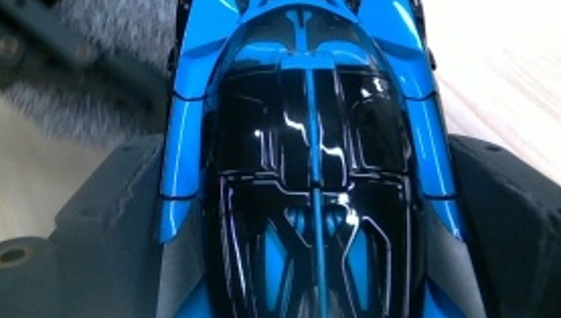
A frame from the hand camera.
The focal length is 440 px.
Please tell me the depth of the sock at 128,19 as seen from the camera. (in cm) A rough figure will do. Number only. 16
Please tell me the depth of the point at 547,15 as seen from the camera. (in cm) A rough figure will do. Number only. 28
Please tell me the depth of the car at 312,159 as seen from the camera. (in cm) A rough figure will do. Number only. 8
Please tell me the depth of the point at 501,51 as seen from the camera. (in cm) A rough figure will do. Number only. 27
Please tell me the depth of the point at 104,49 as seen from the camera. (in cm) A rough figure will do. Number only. 15
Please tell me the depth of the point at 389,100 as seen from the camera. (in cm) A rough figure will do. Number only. 8
